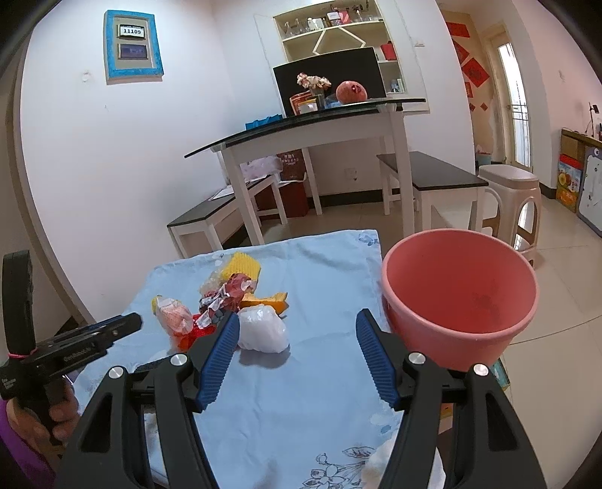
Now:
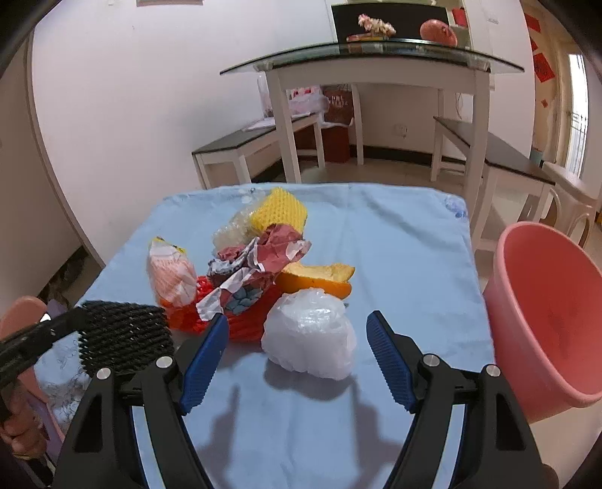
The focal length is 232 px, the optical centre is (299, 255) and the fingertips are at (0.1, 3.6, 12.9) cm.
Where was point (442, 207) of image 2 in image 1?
[355, 241]
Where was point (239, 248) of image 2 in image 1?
[216, 291]
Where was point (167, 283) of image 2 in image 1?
[175, 321]
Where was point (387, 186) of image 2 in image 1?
[315, 236]
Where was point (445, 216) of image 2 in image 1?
[356, 247]
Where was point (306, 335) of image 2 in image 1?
[253, 324]
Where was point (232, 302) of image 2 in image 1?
[215, 319]
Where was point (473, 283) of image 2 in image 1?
[370, 287]
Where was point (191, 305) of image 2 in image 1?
[192, 332]
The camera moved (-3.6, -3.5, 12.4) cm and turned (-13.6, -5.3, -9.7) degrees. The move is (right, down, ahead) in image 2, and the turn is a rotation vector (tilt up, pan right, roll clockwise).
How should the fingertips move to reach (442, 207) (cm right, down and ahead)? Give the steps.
Match in image 1: (355, 241)
Lens distortion: too large to triangulate
Estimated depth ~ 24.7 cm
Right of the camera ~ 18.0 cm
Down from the camera ~ -6.0 cm
Offset = (right, down, depth) - fingertips = (18.0, -6.0, 24.7) - (0.1, 3.6, 12.9) = (17.9, -9.6, 11.8) cm
Would the fingertips close on that exact spot? no
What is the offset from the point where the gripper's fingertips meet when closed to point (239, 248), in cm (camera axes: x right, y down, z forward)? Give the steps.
Match in image 1: (216, 291)
Lens distortion: too large to triangulate
Estimated depth ~ 18.1 cm
Right of the camera = (x - centre x) * depth / focal length = (239 - 299) * 18.1 / 232 = -4.7 cm
Down from the camera = (y - centre y) * depth / focal length = (248 - 255) * 18.1 / 232 = -0.5 cm
Offset = (right, down, depth) - fingertips = (-4.7, -0.5, 18.1) - (0.1, 3.6, 12.9) = (-4.8, -4.1, 5.2) cm
Would the fingertips close on that exact spot? no
